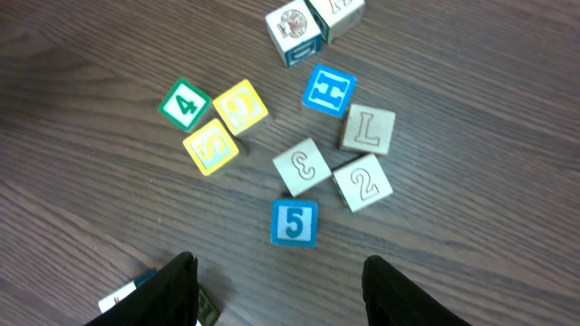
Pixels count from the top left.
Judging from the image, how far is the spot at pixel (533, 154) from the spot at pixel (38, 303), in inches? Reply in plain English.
The distance from the spot at pixel (533, 154) to the spot at pixel (38, 303) is 15.9 inches.
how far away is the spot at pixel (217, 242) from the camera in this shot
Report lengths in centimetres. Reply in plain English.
Along the camera's viewing axis, the spot at pixel (217, 242) is 22.9 centimetres out.
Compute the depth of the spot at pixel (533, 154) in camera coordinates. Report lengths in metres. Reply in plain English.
In this image, the depth of the spot at pixel (533, 154) is roughly 0.214 metres.
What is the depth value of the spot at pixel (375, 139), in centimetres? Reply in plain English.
The depth of the spot at pixel (375, 139) is 19.4 centimetres.
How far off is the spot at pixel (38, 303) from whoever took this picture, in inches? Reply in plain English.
The distance between the lens and the spot at pixel (38, 303) is 9.4 inches.
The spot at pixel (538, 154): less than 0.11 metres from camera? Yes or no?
No.
